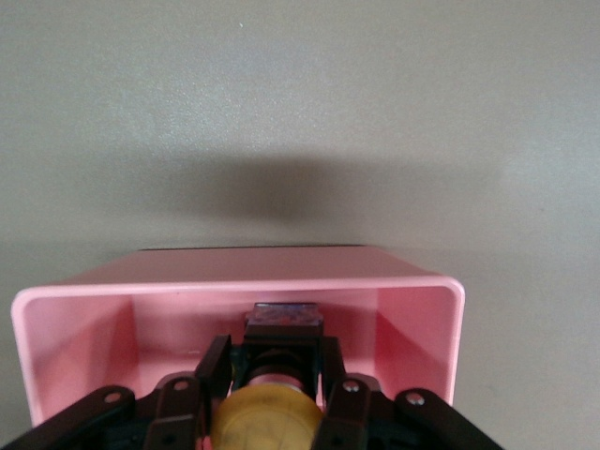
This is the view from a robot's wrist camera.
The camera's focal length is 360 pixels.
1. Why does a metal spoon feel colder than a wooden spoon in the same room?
Metal conducts heat away from your hand faster than wood does.
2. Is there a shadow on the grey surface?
Yes, there is a dark, soft shadow on the grey surface.
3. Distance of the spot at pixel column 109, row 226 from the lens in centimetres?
approximately 17.6 cm
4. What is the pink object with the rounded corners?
It is an open bin or box.
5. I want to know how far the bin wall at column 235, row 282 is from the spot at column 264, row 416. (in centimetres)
approximately 4.1 cm
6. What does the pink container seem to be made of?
Smooth plastic
